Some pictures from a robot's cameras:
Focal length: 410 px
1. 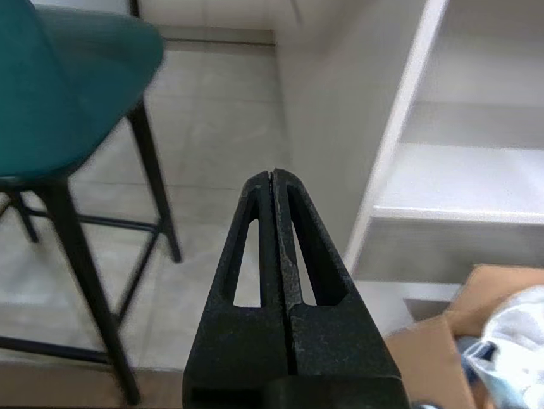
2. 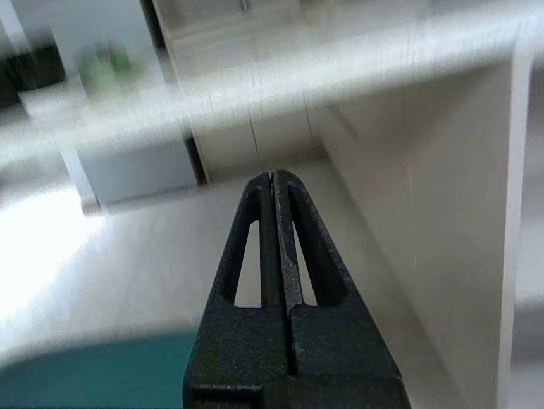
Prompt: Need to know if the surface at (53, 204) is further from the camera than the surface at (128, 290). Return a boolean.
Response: True

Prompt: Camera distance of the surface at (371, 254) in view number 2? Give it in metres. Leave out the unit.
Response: 1.459

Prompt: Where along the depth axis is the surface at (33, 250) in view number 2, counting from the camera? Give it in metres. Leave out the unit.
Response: 2.046

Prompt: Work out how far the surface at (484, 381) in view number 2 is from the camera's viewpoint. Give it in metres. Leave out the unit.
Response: 0.752

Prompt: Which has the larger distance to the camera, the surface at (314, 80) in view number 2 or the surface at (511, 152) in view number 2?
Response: surface at (511, 152) in view number 2

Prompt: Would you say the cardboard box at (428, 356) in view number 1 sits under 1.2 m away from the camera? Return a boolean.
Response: True

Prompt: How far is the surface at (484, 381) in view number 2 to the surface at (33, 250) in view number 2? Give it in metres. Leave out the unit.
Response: 2.088

